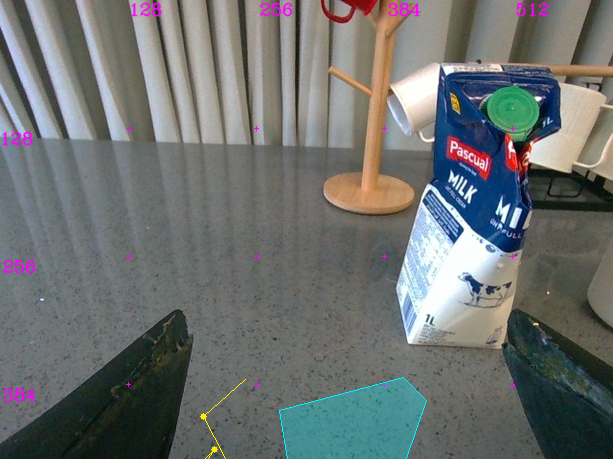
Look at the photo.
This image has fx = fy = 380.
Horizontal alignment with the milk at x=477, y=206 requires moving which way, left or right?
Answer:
Right.
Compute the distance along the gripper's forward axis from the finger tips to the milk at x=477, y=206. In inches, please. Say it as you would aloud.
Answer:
Five inches.
